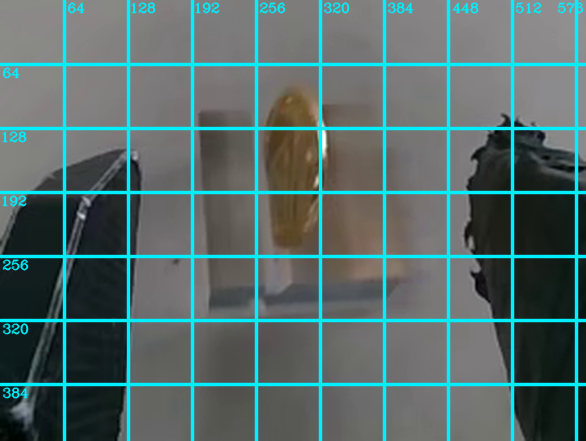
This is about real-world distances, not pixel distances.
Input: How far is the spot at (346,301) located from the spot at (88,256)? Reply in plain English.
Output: Straight-line distance, the spot at (346,301) to the spot at (88,256): 6.5 cm.
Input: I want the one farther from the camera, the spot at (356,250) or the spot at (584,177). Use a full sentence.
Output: For the spot at (356,250) versus the spot at (584,177), the deeper object is the spot at (356,250).
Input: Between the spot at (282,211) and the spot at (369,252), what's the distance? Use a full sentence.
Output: The distance from the spot at (282,211) to the spot at (369,252) is 1.5 cm.
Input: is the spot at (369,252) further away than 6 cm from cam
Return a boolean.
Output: true
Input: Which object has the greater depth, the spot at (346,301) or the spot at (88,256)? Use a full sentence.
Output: For the spot at (346,301) versus the spot at (88,256), the deeper object is the spot at (346,301).
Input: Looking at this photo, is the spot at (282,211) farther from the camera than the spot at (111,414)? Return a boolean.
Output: true
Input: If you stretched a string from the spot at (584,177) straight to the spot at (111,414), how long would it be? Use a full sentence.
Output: The spot at (111,414) lies at a distance from the spot at (584,177) of about 5.0 cm.
